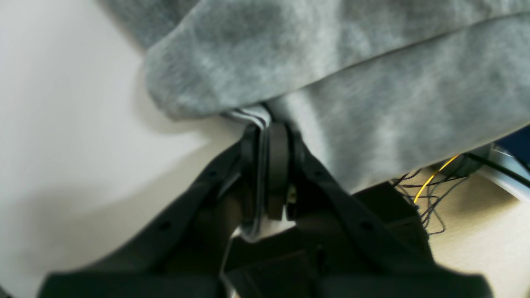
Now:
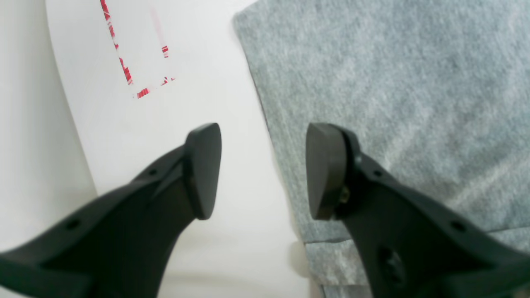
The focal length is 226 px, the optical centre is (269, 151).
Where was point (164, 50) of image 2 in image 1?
out of view
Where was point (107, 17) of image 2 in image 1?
out of view
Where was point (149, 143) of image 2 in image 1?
out of view
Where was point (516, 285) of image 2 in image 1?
on the gripper
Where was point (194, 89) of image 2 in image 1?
out of view
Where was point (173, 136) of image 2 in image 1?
out of view
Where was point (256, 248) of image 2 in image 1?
[59, 99]
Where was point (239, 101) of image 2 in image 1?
out of view
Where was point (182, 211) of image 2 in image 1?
on the gripper
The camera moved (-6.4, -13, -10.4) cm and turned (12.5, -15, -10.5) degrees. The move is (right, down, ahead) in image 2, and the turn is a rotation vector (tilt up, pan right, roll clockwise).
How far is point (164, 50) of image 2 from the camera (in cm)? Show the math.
Same point in image 1: out of view, so can't triangulate
Depth ≈ 28.3 cm
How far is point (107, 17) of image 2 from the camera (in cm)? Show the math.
Same point in image 1: out of view, so can't triangulate
Depth ≈ 31.8 cm
